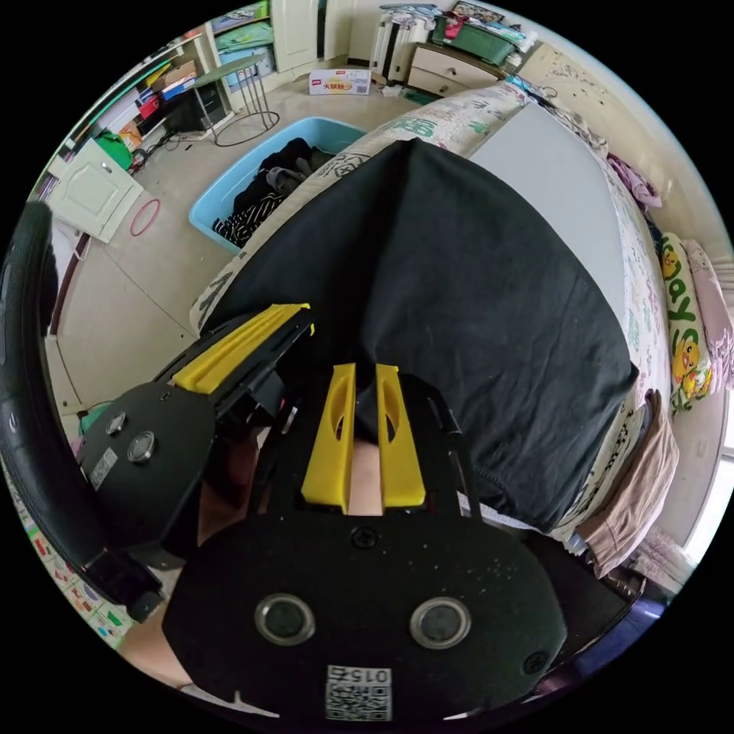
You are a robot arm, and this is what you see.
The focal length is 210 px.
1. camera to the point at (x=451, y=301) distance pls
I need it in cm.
20.4 cm
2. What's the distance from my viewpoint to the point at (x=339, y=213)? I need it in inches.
8.0 in
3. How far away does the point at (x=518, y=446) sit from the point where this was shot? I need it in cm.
21.9 cm
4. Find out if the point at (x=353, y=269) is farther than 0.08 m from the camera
yes
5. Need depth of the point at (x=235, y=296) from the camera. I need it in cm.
18.9 cm
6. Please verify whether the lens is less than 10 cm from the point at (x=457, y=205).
no
